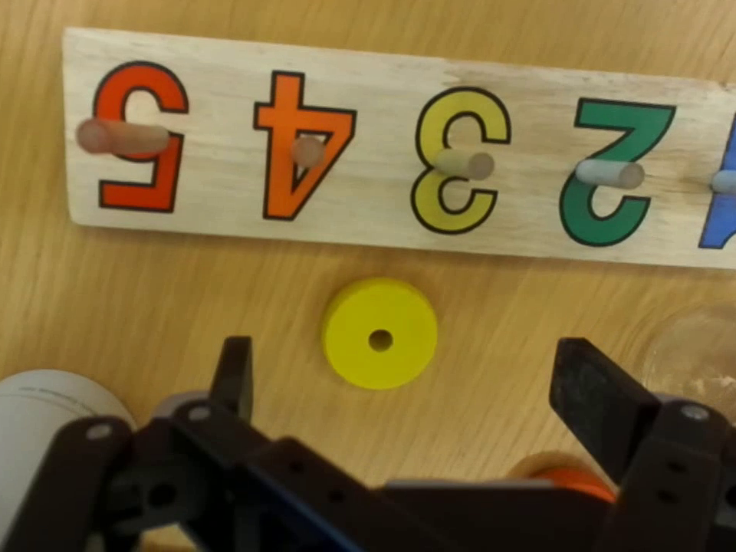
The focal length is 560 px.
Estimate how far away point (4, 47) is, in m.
0.161
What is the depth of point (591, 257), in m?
0.171
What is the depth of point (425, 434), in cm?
19.8
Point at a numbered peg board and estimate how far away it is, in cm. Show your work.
Location: (240, 96)
Endpoints: (417, 247), (431, 58)
Size in the image = √((431 - 417)² + (247 - 58)²) = 190 px
Real size ≈ 5.3 cm
Depth = focal length × real size / size in the image = 560 × 5.3 / 190 = 15.6 cm
